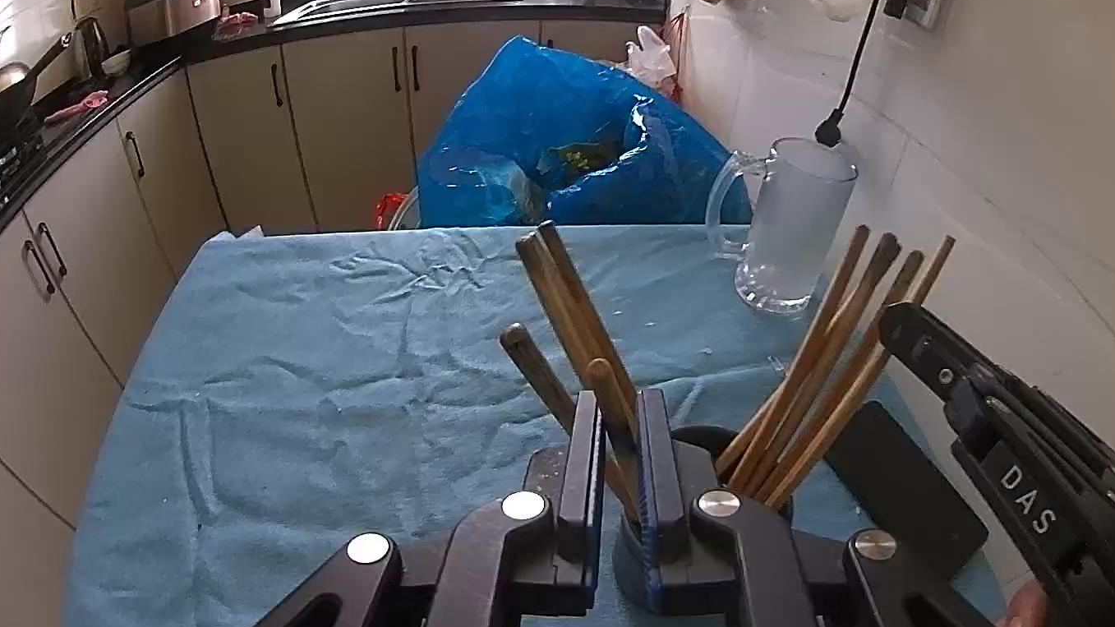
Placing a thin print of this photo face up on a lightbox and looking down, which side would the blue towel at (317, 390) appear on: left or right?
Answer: Left
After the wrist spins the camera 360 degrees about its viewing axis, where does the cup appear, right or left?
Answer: Right
